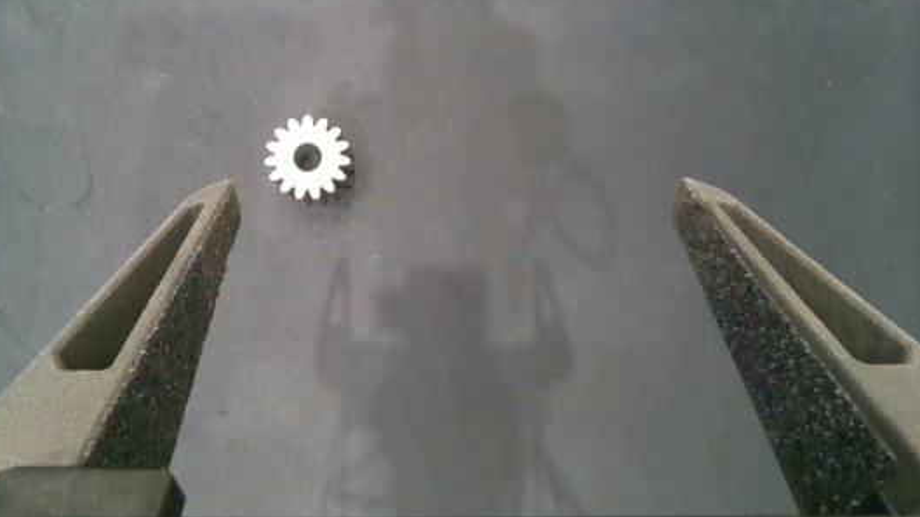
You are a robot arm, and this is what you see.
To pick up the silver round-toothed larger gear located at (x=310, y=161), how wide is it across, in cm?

3.9 centimeters

